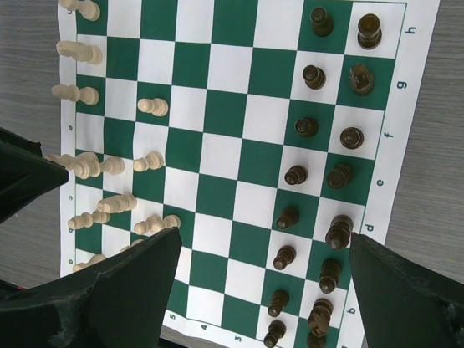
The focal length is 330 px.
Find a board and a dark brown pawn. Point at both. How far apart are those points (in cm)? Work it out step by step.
Board: at (226, 62), depth ~ 27.3 cm
Dark brown pawn: at (279, 299), depth ~ 28.7 cm
Offset across the image ~ 20.7 cm
Depth offset = 28.7 - 27.3 = 1.4 cm
Distance = sqrt(offset across the image**2 + depth offset**2) = sqrt(20.7**2 + 1.4**2) = 20.7 cm
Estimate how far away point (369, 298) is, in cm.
12.1
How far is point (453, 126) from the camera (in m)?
0.232
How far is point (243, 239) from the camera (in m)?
0.297
